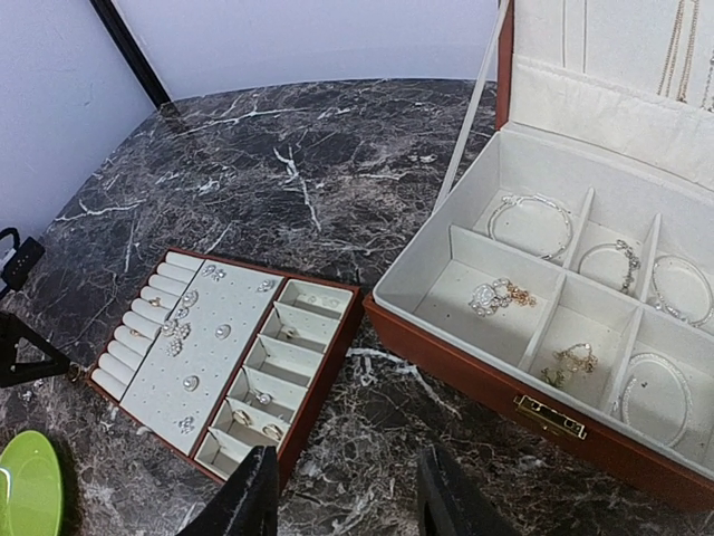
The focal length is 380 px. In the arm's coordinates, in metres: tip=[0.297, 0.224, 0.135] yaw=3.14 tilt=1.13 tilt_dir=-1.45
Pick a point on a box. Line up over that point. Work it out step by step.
Box: pixel (227, 351)
Going straight down, the gripper lands at: (407, 495)
Error right in the image ≈ -0.117 m
Error up in the image ≈ 0.098 m
Image right, in the arm's axes = (cos(yaw), sin(yaw)) = (cos(3.14), sin(3.14)) = (-1.000, 0.002)
Image up, in the arm's axes = (-sin(yaw), cos(yaw)) = (-0.002, -1.000)
Move = error right × image right + error up × image up = -0.117 × (-1.000, 0.002) + 0.098 × (-0.002, -1.000) = (0.117, -0.098) m
Target = tip + move = (0.297, 0.224) + (0.117, -0.098) = (0.414, 0.126) m
Distance to move = √(0.117² + (-0.098)²) = 0.153 m
Lined up before moving (within 0.02 m)? 0.153 ≥ 0.02, so no
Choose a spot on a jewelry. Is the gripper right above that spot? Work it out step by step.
Jewelry: pixel (509, 201)
Going straight down, the gripper lands at: (407, 495)
Error right in the image ≈ 0.103 m
Error up in the image ≈ 0.201 m
Image right, in the arm's axes = (cos(yaw), sin(yaw)) = (cos(3.14), sin(3.14)) = (-1.000, 0.002)
Image up, in the arm's axes = (-sin(yaw), cos(yaw)) = (-0.002, -1.000)
Move = error right × image right + error up × image up = 0.103 × (-1.000, 0.002) + 0.201 × (-0.002, -1.000) = (-0.103, -0.201) m
Target = tip + move = (0.297, 0.224) + (-0.103, -0.201) = (0.194, 0.023) m
Distance to move = √((-0.103)² + (-0.201)²) = 0.226 m
Lined up (within 0.02 m)? 0.226 ≥ 0.02, so no
